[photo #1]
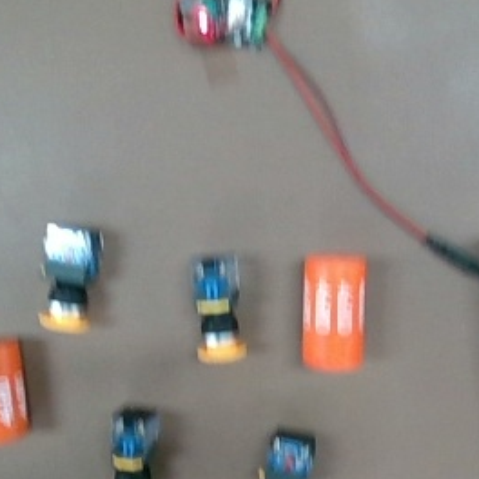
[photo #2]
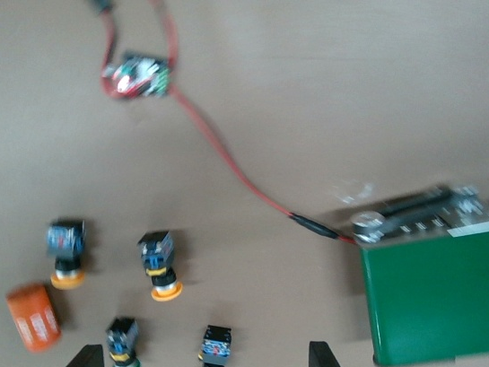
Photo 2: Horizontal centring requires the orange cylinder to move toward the right.
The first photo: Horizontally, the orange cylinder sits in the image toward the right.
